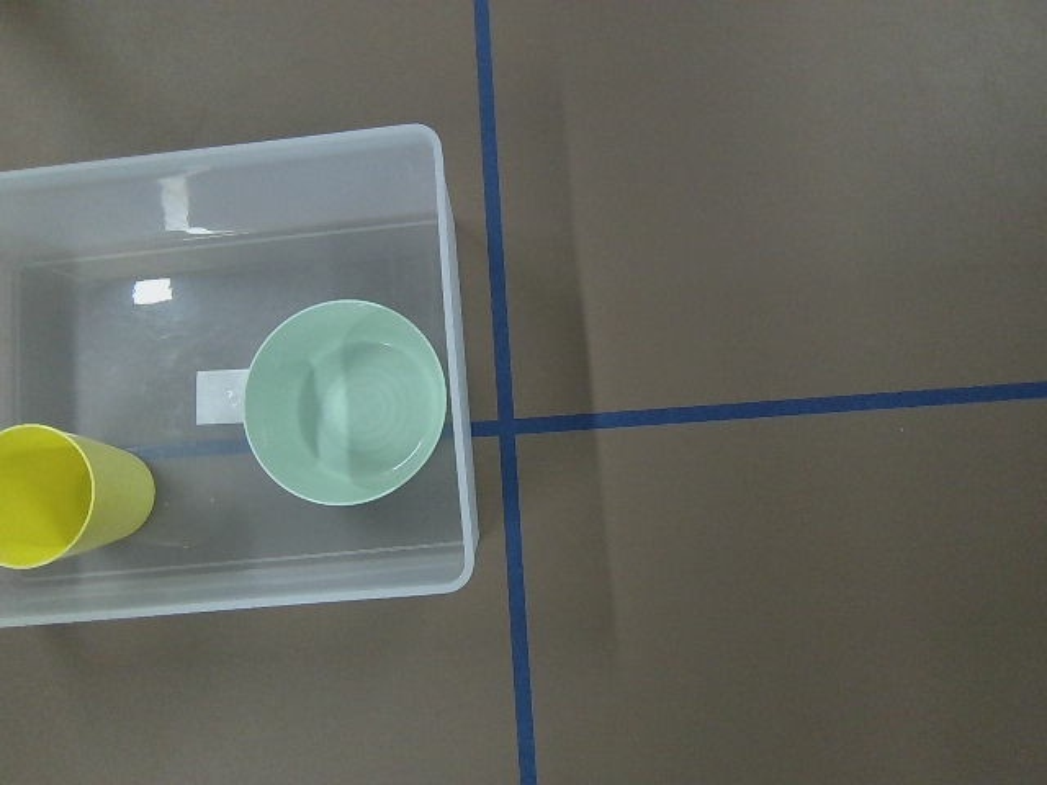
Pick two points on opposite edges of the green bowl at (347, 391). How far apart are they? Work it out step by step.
True span ≈ 12.1 cm
Opposite edges: (345, 301), (345, 504)
Apparent span = 504 − 301 = 203 px
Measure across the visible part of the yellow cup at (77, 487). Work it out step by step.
True span ≈ 6.4 cm
Opposite edges: (77, 435), (77, 553)
Apparent span = 553 − 435 = 118 px
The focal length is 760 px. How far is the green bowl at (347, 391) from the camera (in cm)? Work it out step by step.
Depth = focal length × true span ÷ apparent span = 760 × 12.1 ÷ 203 = 45.3 cm
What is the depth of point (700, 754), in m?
0.451
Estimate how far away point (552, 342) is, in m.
0.485
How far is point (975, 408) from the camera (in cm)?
46.5
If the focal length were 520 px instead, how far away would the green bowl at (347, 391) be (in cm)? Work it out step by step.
Depth = focal length × true span ÷ apparent span = 520 × 12.1 ÷ 203 = 31.0 cm
